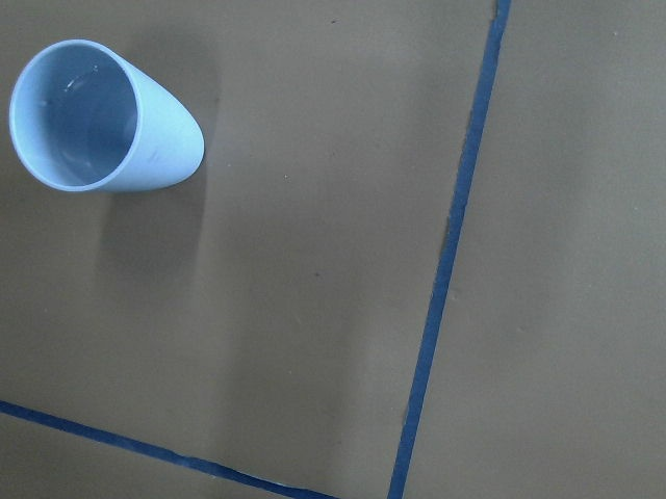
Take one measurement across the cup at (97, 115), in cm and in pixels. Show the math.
True size ≈ 10.1 cm
Edges: (9, 115), (189, 115)
Size in pixels = 189 − 9 = 180 px
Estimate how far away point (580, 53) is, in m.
0.31
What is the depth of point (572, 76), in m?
0.31
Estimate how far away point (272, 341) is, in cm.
35.2
